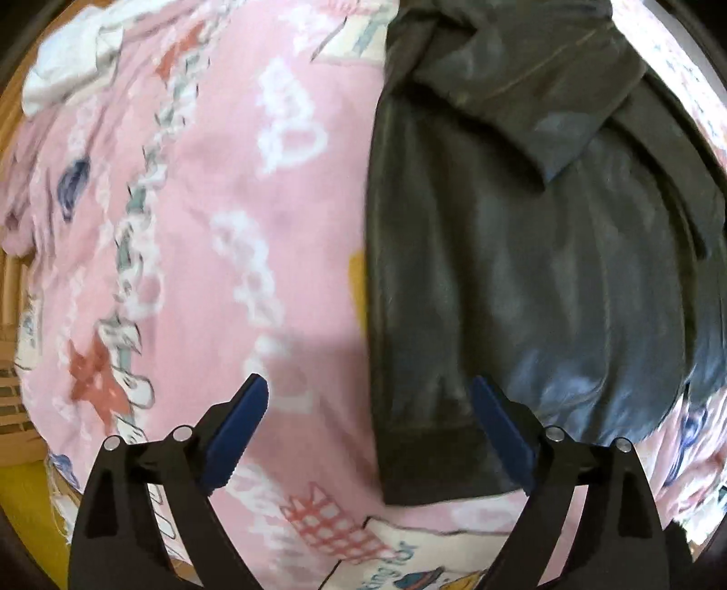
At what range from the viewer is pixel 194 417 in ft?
0.624

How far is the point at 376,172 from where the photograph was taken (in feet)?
0.561

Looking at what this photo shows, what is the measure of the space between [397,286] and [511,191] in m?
0.104

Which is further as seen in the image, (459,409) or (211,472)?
(459,409)

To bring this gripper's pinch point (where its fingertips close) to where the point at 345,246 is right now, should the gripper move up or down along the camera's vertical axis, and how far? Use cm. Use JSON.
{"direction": "up", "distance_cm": 7.0}

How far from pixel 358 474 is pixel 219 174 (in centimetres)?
26.8

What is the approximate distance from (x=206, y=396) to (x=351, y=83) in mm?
295

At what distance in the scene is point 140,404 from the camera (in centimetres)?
19.8

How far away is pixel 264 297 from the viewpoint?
0.191 m

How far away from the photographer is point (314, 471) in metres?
0.175

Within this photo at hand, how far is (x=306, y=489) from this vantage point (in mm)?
174

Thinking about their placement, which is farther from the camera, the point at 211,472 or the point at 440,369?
the point at 440,369

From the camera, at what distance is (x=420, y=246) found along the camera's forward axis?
6.69 inches

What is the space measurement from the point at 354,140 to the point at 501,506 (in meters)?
0.311

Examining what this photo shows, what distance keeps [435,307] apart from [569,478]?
0.421 feet

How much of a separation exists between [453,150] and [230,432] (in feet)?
0.673

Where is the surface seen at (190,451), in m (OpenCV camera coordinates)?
(-0.052, 0.046, 0.061)

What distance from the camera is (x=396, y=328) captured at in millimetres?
165

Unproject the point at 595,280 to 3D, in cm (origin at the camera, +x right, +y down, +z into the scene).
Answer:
(16.8, -1.4, 15.2)

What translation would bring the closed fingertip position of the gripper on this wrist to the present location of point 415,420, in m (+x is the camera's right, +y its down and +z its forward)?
(0.031, 0.041, 0.031)

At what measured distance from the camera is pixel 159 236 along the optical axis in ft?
0.675

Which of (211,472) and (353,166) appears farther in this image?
(353,166)

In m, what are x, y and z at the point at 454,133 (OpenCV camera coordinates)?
(0.065, -0.121, 0.170)

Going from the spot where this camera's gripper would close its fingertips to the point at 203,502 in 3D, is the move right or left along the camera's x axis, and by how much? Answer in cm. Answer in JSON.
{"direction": "left", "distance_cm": 3.8}

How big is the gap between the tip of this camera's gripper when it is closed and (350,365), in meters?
0.050
